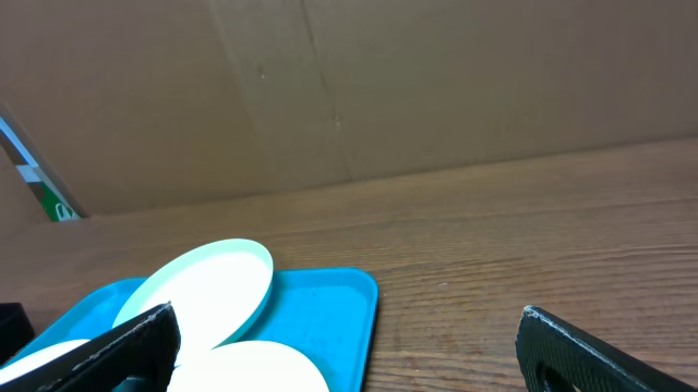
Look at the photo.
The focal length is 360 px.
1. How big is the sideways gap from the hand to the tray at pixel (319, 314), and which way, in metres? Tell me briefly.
0.03 m left or so.
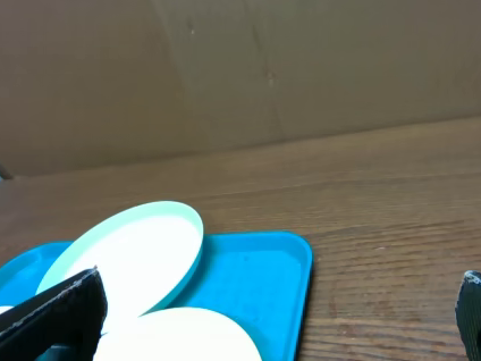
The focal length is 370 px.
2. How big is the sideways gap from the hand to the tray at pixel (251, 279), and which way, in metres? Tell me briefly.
0.03 m left or so.
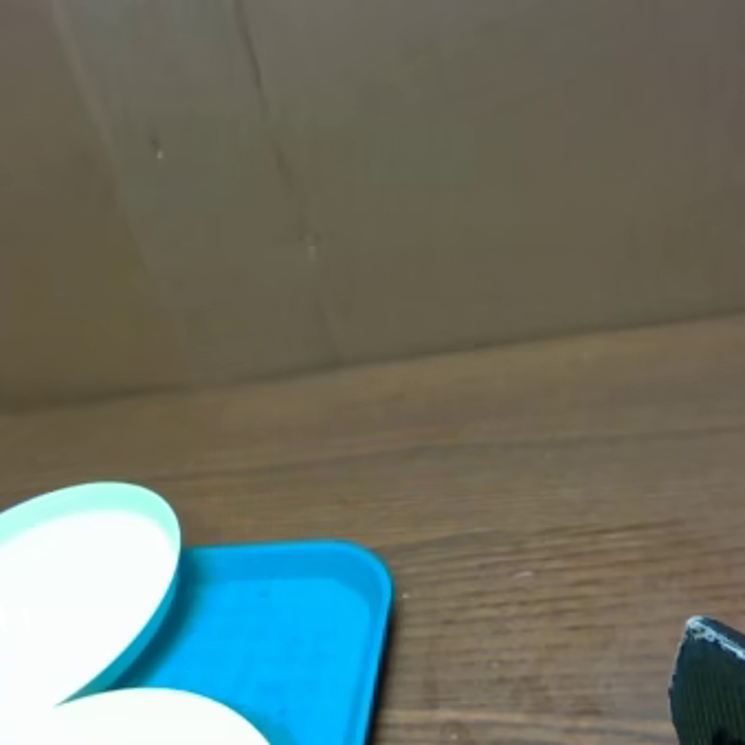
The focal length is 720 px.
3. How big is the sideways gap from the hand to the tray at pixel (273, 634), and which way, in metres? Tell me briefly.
0.03 m left or so.
